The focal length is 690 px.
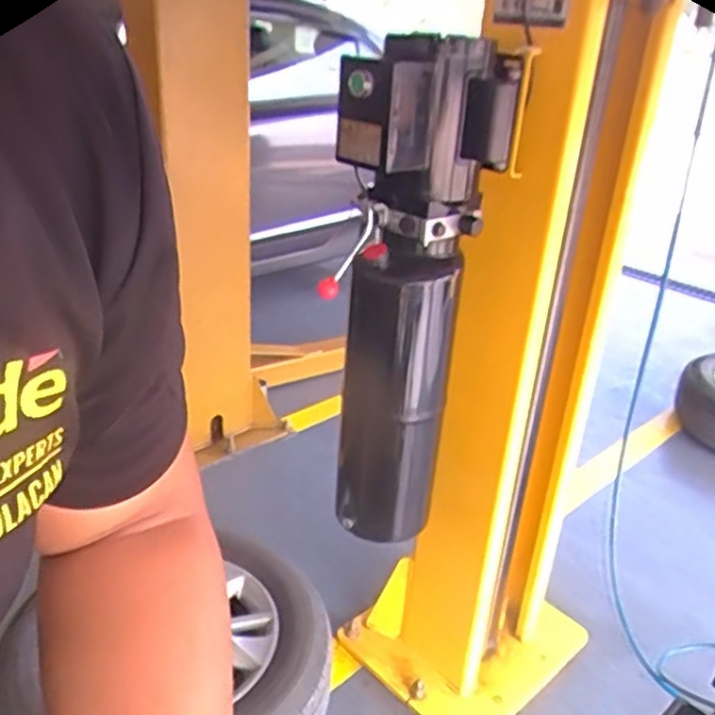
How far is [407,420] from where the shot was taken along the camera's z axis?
1.149 meters

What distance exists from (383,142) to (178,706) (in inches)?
30.22

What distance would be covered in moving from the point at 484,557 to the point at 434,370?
1.666 ft

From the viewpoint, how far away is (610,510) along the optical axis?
190.8cm

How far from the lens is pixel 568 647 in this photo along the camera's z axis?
1.628 metres

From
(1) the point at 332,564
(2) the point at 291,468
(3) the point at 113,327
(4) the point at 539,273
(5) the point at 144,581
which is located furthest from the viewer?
(2) the point at 291,468

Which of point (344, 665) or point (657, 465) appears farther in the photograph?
point (657, 465)

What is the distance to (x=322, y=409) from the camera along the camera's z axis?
7.819 feet

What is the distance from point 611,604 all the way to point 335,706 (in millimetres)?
739

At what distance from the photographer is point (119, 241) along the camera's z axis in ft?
0.804

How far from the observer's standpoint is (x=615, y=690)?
1.513 m

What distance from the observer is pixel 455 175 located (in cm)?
102.9

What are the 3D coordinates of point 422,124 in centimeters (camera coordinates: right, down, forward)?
(9.2, -33.2, 99.0)

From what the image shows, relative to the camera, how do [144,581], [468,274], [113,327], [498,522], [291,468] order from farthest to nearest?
[291,468] → [498,522] → [468,274] → [144,581] → [113,327]

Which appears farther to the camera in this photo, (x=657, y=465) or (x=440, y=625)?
(x=657, y=465)

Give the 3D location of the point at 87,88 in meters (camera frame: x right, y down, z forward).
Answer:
(-0.092, -0.092, 0.236)

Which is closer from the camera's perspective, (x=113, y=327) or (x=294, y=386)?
(x=113, y=327)

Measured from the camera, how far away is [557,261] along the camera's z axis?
1.213m

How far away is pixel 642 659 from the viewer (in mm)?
1559

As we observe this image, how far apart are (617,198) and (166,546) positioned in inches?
49.43

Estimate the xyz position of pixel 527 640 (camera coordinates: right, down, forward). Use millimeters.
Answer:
(408, 679, 1660)

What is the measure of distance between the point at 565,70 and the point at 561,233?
0.283 metres

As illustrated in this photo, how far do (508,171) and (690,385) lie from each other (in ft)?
5.953
